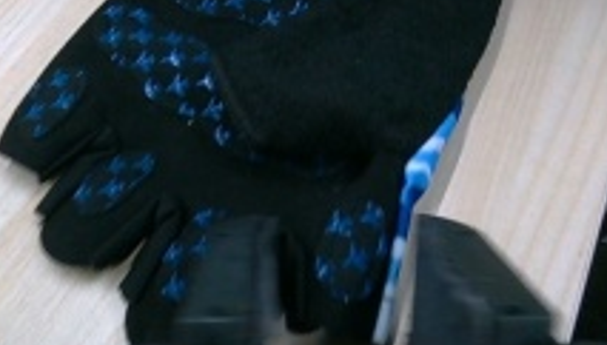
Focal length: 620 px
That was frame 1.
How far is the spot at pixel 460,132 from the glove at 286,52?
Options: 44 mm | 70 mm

44 mm

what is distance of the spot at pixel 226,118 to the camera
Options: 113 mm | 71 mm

113 mm

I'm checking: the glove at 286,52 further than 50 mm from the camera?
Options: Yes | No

Yes

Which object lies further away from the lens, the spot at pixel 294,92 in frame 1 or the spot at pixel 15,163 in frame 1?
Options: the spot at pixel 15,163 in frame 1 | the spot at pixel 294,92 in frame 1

the spot at pixel 15,163 in frame 1

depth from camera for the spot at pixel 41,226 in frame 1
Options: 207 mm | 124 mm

124 mm

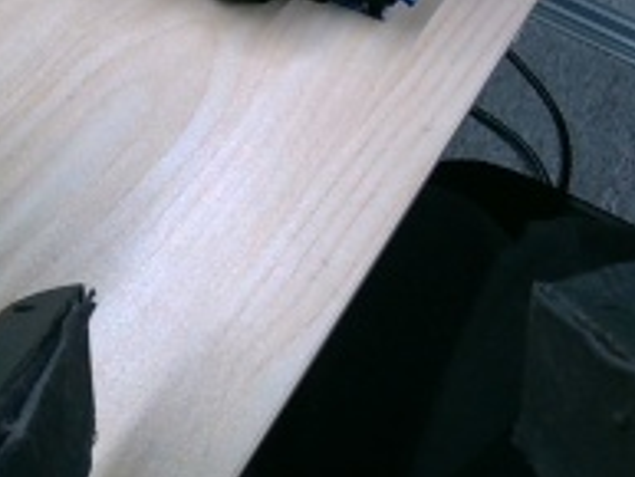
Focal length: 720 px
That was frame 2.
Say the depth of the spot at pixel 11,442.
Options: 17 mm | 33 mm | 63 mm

63 mm

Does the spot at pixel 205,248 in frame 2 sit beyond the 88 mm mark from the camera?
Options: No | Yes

Yes

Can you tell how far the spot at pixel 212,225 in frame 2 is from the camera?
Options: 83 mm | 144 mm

144 mm

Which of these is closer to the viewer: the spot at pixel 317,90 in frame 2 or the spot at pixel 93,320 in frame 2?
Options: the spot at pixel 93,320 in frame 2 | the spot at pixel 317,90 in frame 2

the spot at pixel 93,320 in frame 2

